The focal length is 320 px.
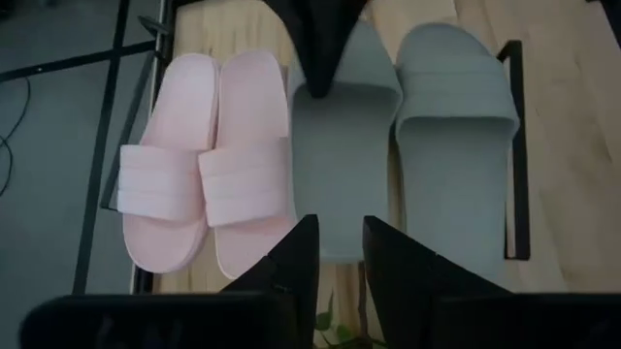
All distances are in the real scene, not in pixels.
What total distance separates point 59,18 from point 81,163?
1215mm

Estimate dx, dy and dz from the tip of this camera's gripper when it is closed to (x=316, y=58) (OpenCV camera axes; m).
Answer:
(-0.007, -0.101, 0.108)

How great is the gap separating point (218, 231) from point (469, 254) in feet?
0.742

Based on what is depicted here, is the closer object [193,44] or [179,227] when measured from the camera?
[179,227]

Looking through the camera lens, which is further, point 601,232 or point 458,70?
point 601,232

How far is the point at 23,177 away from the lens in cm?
177.7

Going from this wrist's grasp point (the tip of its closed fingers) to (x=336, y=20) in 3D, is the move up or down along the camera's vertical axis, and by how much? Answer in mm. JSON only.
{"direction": "up", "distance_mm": 117}

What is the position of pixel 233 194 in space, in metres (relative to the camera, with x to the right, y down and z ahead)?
(-0.071, 0.015, 0.284)

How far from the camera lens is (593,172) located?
0.409 metres

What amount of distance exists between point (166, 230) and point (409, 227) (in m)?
0.240

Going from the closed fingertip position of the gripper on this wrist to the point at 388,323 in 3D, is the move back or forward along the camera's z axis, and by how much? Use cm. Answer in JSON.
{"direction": "back", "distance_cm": 2.8}

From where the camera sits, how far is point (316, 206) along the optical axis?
11.04 inches

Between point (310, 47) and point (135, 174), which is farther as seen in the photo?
point (135, 174)

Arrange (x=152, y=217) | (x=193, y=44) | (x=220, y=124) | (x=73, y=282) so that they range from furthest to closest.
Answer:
(x=73, y=282), (x=193, y=44), (x=220, y=124), (x=152, y=217)

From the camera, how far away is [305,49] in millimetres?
216

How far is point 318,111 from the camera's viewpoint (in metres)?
0.278

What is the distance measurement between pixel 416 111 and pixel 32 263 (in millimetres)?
2071

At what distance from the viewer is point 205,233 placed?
32.0cm

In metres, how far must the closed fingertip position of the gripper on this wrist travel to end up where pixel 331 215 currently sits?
0.169

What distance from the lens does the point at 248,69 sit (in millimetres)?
357

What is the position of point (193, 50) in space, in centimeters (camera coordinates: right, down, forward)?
(-23.2, -24.7, 61.1)

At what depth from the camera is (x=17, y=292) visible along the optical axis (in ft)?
5.089

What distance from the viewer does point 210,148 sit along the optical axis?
1.112 feet

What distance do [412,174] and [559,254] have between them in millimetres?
267

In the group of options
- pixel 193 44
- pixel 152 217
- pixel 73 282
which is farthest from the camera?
pixel 73 282

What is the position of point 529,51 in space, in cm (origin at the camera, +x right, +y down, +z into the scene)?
(33.1, -19.2, 47.4)

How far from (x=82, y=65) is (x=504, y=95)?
243.5cm
